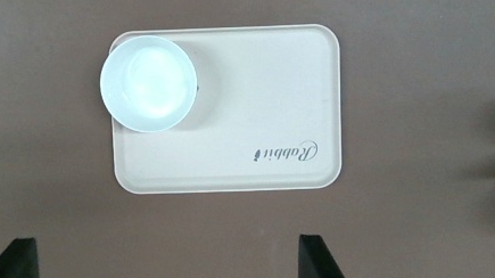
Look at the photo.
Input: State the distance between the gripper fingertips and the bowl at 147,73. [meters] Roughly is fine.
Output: 0.42 meters.
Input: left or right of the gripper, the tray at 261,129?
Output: Right.
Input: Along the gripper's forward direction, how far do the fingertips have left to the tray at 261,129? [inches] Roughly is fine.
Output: 17 inches.
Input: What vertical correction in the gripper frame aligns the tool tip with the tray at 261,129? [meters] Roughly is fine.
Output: 0.04 meters down.
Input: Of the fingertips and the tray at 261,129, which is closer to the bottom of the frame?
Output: The fingertips.
